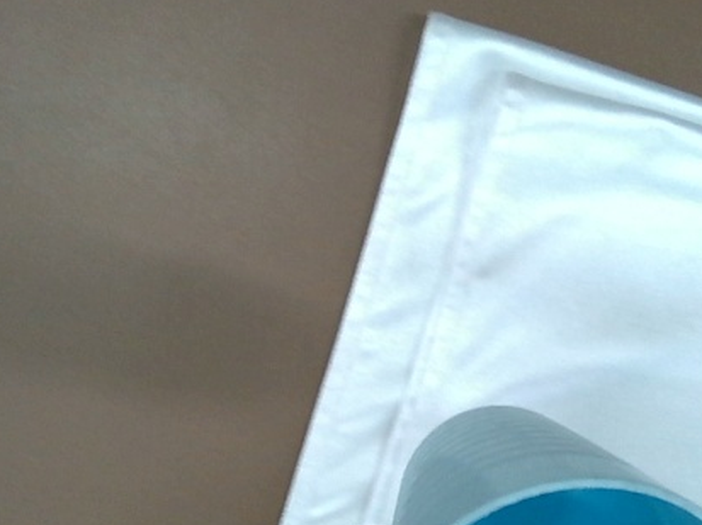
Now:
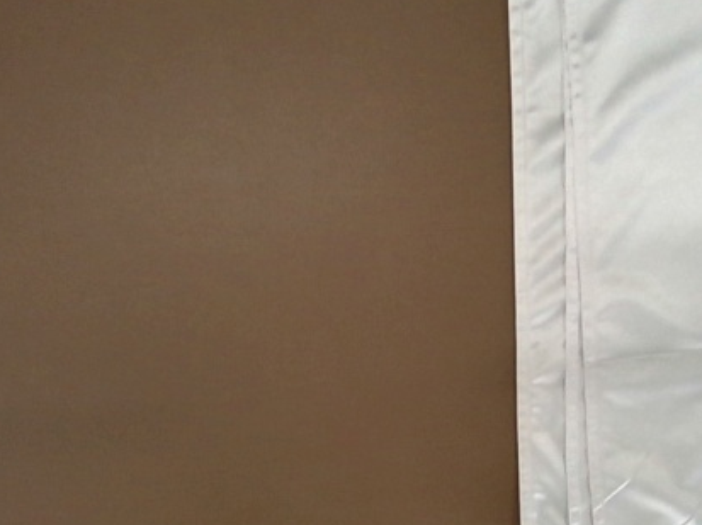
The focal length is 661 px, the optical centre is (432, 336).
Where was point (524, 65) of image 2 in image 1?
[380, 272]
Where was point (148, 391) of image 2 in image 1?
out of view
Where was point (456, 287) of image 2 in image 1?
out of view
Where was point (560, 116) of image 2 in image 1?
[409, 359]
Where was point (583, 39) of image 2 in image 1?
[475, 274]
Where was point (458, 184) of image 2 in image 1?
[228, 402]
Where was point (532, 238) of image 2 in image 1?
[314, 510]
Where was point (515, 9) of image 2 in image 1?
[391, 194]
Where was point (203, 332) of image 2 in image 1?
out of view
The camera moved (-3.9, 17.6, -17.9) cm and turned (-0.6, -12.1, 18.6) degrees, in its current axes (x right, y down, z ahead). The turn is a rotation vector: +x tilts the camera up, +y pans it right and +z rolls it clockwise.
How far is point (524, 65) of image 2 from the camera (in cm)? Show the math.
In image 1: (380, 272)
Lens distortion: small
Corrected for the turn = (380, 272) rotated by (0.6, 12.1, -18.6) degrees = (499, 262)
Disparity in y = 262 - 65 = 197 px
Pixels from centre = 262 - 336 = -74 px
Depth = (focal length * move down - pixels from centre * move ahead) / disparity = (661 * 17.6 - (-74) * (-17.9)) / 197 = (11633.6 - 1324.6) / 197 = 10309 / 197 = 52.3 cm
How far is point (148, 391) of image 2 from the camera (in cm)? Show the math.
In image 1: out of view, so can't triangulate
Depth by eye ~ 59.2 cm
